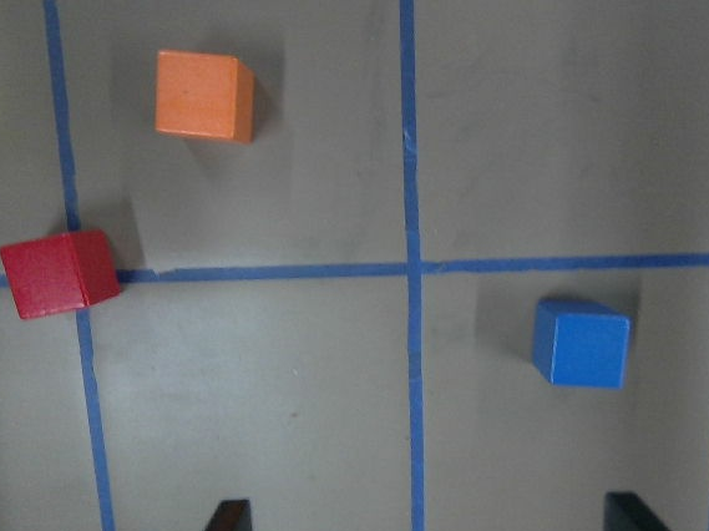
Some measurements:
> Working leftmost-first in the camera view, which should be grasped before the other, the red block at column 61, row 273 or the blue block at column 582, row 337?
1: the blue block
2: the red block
2
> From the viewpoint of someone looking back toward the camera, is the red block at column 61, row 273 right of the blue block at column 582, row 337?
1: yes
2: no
1
